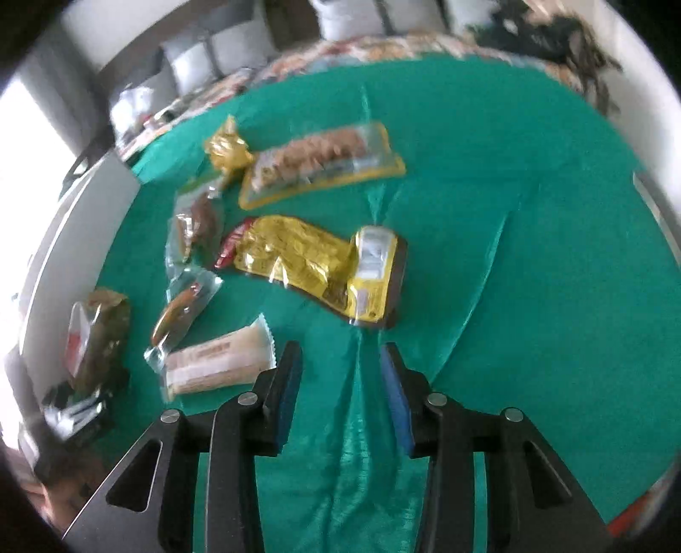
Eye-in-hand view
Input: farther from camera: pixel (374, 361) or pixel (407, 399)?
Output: Out of pixel (374, 361) and pixel (407, 399), the one further from the camera is pixel (374, 361).
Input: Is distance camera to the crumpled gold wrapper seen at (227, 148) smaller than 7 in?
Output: no
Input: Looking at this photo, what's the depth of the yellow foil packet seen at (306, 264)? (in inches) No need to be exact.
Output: The yellow foil packet seen at (306, 264) has a depth from the camera of 7 in.
